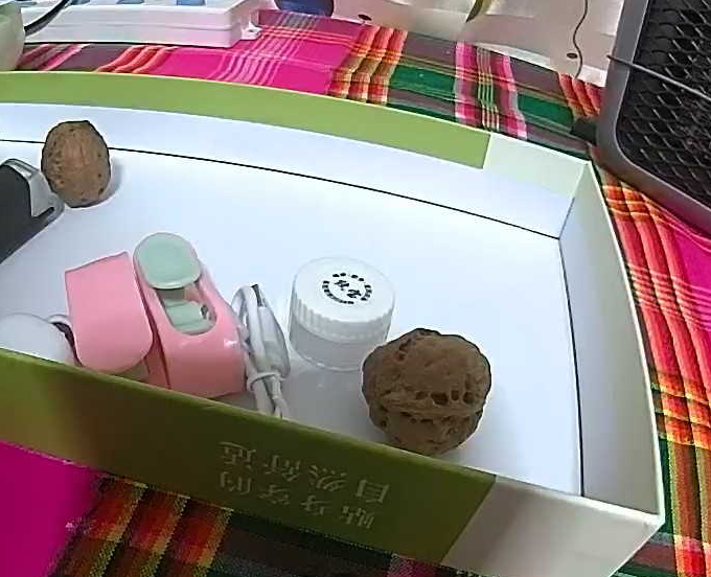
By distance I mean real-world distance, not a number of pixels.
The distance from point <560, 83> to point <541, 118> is 4.0 inches.
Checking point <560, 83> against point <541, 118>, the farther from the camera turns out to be point <560, 83>.
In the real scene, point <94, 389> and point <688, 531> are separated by 6.1 inches, point to point.
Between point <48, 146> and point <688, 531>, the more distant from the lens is point <48, 146>.
